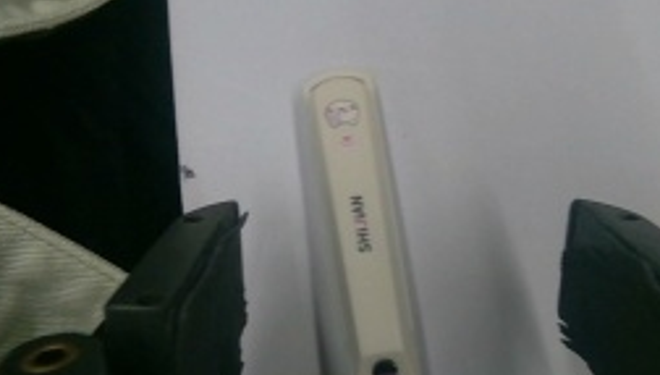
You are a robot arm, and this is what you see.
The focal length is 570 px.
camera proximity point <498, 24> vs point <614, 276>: Point <614, 276>
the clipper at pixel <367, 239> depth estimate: 0.114 meters
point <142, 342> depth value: 0.065 meters
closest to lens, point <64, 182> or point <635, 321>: Point <635, 321>
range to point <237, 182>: 0.125 meters
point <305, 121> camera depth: 0.129 meters
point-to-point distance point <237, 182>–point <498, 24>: 0.070 meters
